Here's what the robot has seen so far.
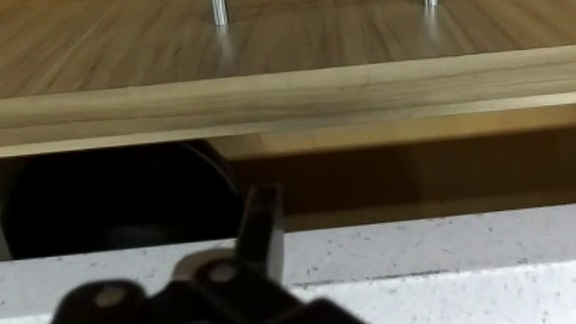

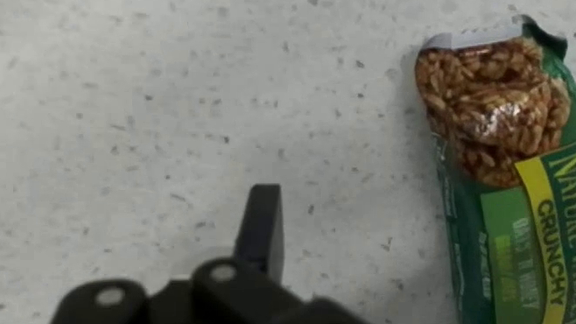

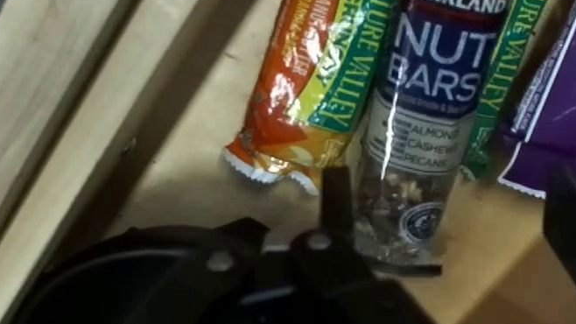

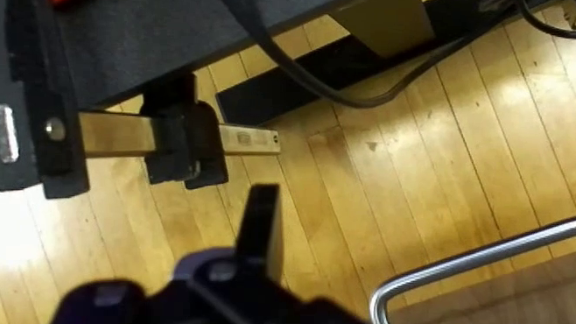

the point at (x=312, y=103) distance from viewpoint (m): 1.035
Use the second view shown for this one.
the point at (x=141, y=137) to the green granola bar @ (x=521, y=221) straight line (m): 0.111
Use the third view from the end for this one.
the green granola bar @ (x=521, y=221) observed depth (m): 0.178
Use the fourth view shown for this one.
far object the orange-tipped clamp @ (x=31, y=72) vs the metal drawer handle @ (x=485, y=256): metal drawer handle
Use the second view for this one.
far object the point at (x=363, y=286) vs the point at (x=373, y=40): point at (x=363, y=286)
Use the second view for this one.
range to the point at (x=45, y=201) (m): 0.193
